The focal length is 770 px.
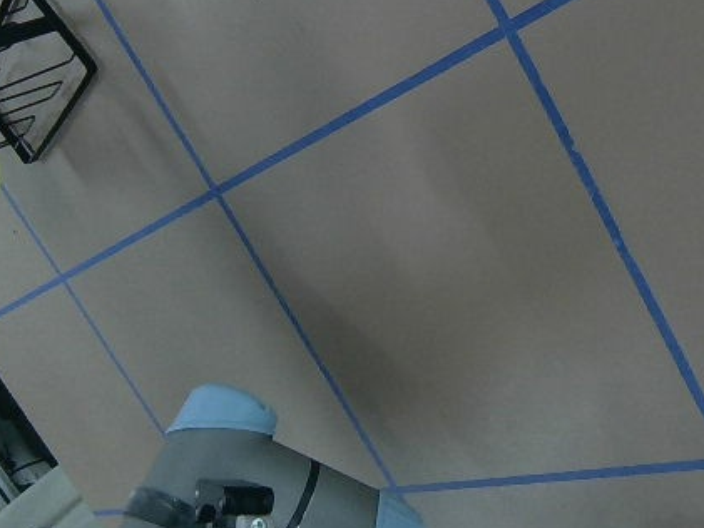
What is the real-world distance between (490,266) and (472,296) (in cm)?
3.8

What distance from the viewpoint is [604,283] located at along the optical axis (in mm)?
588

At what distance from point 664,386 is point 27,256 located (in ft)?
2.696

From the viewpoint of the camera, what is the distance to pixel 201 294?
2.915 ft

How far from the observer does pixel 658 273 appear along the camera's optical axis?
0.564 metres

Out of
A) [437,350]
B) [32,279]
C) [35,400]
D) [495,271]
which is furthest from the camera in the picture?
[35,400]

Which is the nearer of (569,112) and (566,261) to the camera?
(569,112)

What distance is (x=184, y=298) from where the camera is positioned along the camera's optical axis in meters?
0.910

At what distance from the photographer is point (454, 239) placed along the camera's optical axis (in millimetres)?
651

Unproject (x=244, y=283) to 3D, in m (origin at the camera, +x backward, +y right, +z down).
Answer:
(-0.836, -0.113, 0.020)

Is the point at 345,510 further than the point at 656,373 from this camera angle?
No

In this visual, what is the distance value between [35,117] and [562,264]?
62.2 centimetres

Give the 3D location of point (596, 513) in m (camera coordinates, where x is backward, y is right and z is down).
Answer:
(-0.695, 0.220, 0.225)

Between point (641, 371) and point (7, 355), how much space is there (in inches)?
36.83

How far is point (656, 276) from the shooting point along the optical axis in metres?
0.566

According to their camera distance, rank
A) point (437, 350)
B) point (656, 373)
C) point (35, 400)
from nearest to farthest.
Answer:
point (656, 373)
point (437, 350)
point (35, 400)

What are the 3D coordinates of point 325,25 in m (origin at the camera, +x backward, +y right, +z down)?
(-0.630, -0.022, -0.197)

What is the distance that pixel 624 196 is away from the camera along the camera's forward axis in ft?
1.817

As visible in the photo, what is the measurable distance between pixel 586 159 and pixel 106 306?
0.676 metres

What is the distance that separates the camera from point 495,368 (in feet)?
2.253

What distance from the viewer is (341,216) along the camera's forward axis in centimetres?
71.1

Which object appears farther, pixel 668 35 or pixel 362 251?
pixel 362 251

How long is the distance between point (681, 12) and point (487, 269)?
25.7cm
